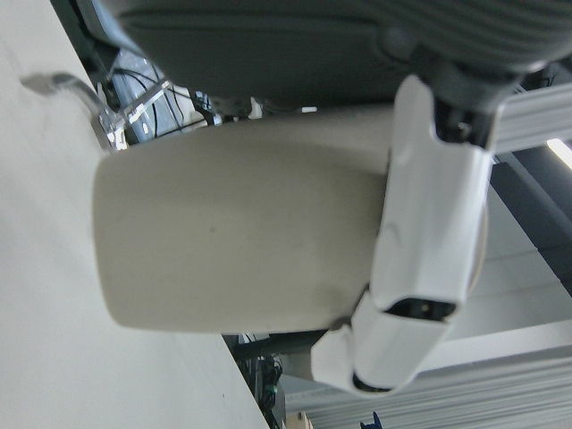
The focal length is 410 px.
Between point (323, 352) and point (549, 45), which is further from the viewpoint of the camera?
point (323, 352)

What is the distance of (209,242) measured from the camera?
0.130 m

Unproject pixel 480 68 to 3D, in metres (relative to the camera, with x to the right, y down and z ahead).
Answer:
(0.040, -0.030, 0.086)

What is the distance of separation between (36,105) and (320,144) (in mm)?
333

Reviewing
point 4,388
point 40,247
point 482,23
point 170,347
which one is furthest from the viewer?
point 170,347

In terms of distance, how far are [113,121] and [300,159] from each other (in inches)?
15.97

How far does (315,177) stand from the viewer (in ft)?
0.421

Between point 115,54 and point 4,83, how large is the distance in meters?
0.280

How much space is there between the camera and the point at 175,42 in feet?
0.347

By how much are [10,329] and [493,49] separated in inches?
13.14

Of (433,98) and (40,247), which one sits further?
(40,247)

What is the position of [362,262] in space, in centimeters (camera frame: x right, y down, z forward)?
(2.4, 1.6, 13.0)

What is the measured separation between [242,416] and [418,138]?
85.2 cm

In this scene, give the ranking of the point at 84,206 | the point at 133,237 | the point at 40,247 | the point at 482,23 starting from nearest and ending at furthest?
the point at 482,23 → the point at 133,237 → the point at 40,247 → the point at 84,206

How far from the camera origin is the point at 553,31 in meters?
0.082

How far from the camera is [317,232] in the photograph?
0.421 feet

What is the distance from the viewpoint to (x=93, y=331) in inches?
15.15

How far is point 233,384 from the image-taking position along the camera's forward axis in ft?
2.631

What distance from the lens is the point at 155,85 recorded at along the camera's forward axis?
0.603m

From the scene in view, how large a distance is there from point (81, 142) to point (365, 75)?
386 millimetres

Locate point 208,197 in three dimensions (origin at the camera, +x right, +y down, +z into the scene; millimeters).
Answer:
(-25, -5, 131)

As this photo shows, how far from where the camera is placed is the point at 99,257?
13.7cm
